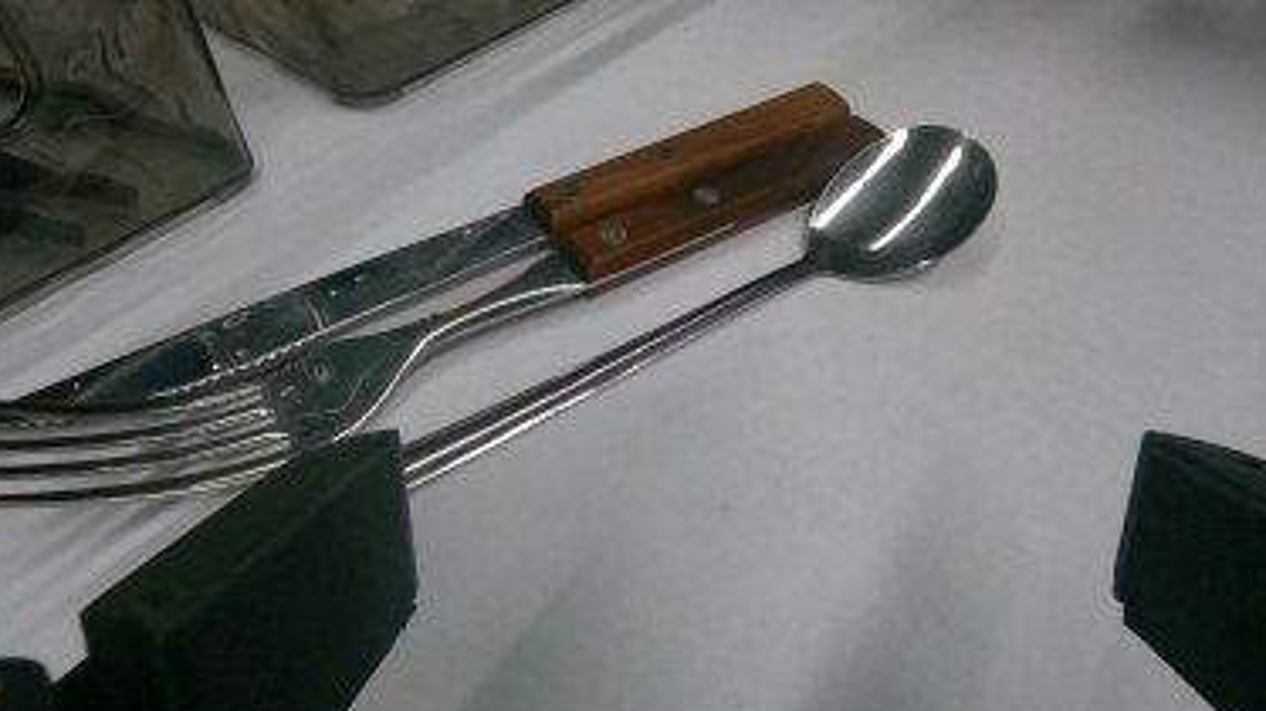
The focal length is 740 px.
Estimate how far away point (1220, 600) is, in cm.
6.8
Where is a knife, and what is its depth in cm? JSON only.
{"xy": [245, 340], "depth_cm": 14.4}
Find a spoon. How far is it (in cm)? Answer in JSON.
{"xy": [905, 204], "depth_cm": 17.9}
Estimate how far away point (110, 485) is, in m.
0.12
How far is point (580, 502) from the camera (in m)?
0.14
